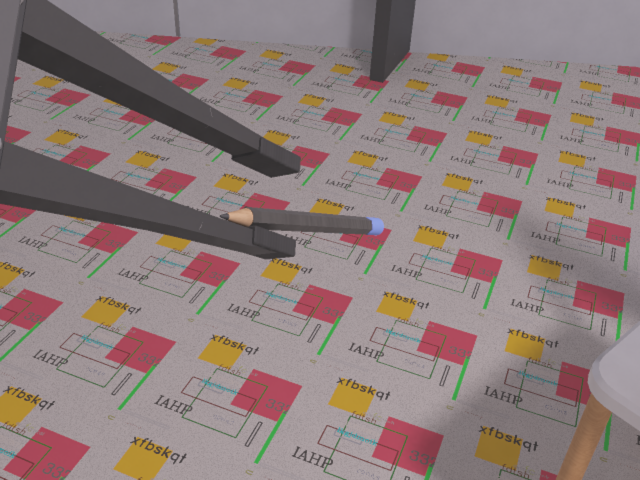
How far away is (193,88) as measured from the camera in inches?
92.90

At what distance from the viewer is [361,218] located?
0.278m

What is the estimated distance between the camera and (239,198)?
1.853 meters

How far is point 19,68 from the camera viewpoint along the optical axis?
7.963 ft

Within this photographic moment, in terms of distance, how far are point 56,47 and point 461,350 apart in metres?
1.358

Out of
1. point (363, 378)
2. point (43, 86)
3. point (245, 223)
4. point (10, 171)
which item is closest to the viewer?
point (10, 171)

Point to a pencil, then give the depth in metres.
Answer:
(304, 221), 0.244 metres

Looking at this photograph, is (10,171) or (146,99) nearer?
(10,171)

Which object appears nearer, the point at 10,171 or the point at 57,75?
the point at 10,171

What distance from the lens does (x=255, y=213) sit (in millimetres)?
223

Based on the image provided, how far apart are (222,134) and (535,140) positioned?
2.095 meters

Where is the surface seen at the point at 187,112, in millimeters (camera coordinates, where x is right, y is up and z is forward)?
(-37, 36, 199)

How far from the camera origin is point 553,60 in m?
2.669

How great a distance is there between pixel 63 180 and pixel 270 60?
2492 millimetres

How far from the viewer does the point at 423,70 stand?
255.4 cm

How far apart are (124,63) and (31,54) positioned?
0.023 metres

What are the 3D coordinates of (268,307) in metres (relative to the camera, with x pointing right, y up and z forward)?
(-0.111, -0.146, 1.526)

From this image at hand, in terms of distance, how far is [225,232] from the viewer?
0.207 meters
